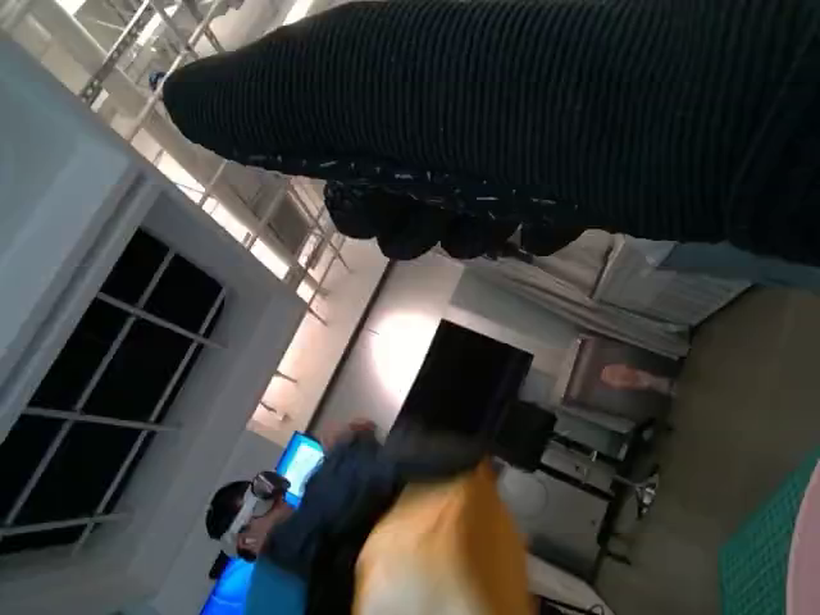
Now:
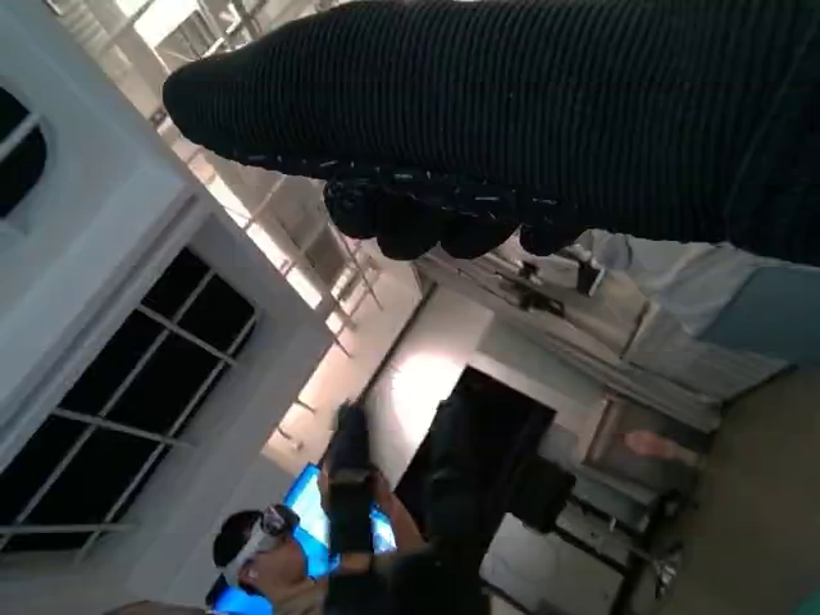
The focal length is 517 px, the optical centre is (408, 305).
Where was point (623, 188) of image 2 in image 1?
on the gripper
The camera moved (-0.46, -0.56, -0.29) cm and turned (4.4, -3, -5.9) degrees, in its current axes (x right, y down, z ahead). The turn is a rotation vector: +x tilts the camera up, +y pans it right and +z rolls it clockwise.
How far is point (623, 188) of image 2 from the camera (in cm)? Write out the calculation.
Same point in image 1: it moves with the camera, so can't triangulate
Depth ≈ 6.1 cm
